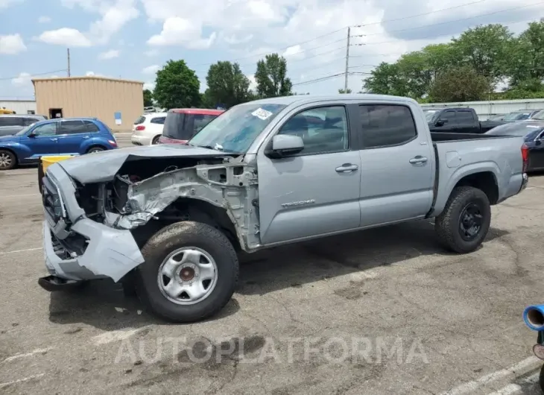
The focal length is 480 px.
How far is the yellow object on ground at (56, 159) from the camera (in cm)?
560.2
